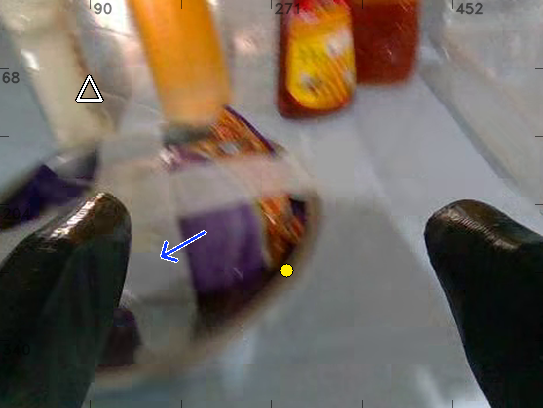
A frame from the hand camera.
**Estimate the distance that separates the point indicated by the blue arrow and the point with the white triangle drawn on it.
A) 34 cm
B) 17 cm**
B

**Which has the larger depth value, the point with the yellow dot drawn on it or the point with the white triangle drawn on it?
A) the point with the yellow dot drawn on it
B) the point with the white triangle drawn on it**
B

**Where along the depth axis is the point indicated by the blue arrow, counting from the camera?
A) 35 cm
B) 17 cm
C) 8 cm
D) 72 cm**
B

